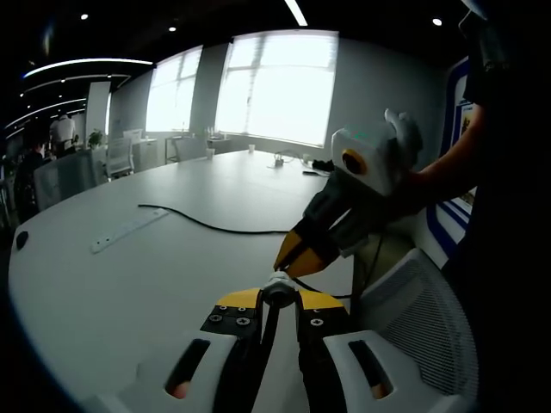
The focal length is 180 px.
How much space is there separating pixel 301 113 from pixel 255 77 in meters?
1.002

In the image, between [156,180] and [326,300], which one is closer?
[326,300]

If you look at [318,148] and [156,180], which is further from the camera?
[318,148]

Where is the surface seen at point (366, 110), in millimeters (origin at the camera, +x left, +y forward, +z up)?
(-1066, 1796, 1192)

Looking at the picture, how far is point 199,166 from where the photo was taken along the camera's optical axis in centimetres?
112.4

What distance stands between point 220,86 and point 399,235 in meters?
3.670

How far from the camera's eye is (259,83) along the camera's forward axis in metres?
2.284

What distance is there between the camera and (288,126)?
2.370 metres

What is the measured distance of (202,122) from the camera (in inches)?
113.55

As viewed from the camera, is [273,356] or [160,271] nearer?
[273,356]

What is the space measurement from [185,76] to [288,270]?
14.045 feet

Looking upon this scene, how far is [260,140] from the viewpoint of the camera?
2548 millimetres

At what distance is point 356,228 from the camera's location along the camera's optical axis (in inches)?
6.70

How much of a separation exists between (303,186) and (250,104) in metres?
2.157

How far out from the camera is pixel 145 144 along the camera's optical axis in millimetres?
2647

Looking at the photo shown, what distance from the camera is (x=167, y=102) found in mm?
3071

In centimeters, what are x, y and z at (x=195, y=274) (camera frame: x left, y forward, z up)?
(16.9, 32.9, -13.6)
